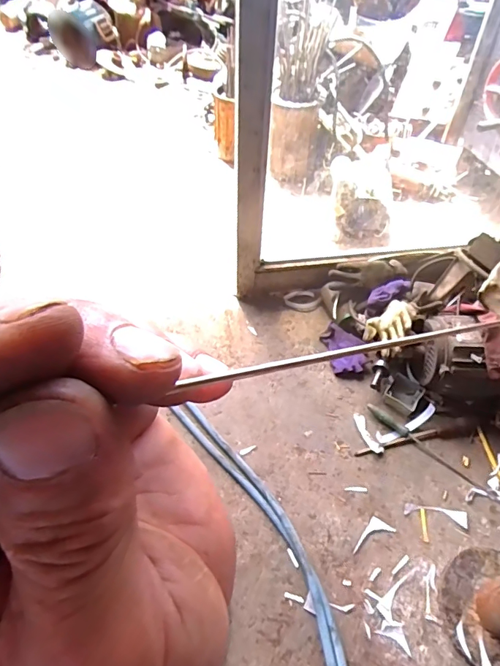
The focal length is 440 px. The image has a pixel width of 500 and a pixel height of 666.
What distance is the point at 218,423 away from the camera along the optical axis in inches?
38.29

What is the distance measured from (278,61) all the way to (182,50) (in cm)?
77.8

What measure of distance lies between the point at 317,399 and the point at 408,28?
1.472 meters

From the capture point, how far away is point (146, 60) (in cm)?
189.7

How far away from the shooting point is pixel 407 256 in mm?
1151

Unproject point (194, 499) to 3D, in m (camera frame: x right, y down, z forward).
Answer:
(-0.018, 0.053, 0.140)

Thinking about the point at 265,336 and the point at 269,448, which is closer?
the point at 269,448

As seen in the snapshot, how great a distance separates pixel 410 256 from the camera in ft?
3.778

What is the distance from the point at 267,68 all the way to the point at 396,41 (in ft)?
3.891

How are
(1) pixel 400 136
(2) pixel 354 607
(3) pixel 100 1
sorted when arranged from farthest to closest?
(3) pixel 100 1 > (1) pixel 400 136 > (2) pixel 354 607

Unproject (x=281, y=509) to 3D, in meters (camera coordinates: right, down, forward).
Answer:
(0.061, 0.345, 0.854)

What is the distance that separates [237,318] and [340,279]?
0.278 m

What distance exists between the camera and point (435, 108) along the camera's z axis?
1.525 m

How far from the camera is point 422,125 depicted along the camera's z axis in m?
1.528

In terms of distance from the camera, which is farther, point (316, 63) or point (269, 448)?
point (316, 63)

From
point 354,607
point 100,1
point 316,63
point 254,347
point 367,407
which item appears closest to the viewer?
point 354,607

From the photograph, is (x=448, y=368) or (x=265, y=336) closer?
(x=448, y=368)

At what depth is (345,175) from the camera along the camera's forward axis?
4.006 feet

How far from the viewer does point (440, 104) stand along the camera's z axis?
4.988 ft

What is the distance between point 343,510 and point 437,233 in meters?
0.967

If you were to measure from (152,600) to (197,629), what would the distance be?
0.016 metres

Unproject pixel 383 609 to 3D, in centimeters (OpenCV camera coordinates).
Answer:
(23.6, 48.9, 77.2)

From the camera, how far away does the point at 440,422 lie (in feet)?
3.134
